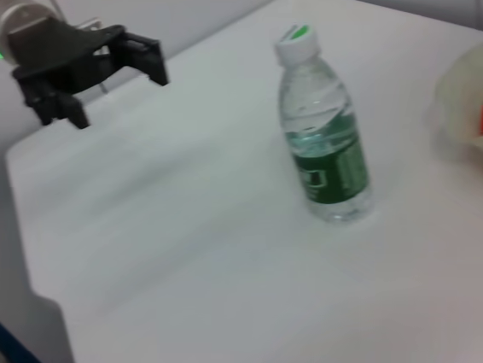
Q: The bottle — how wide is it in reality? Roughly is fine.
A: The bottle: about 56 mm.
